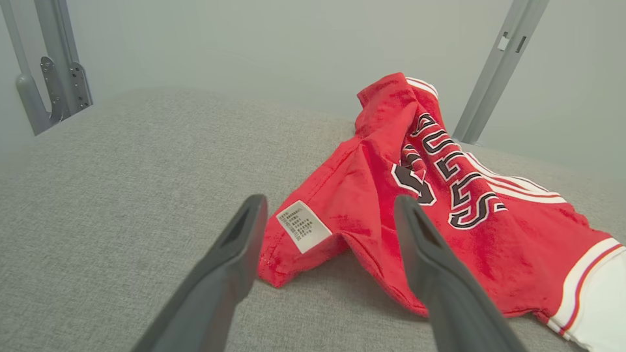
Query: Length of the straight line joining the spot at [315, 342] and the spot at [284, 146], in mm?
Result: 225 mm
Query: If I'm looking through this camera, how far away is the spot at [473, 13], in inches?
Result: 25.9 in
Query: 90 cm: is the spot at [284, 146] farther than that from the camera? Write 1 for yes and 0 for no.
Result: 0
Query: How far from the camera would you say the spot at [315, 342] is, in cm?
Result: 19.6 cm
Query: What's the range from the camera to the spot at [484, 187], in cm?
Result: 29.1 cm
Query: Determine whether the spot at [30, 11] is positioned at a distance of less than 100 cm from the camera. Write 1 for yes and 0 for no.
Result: 1
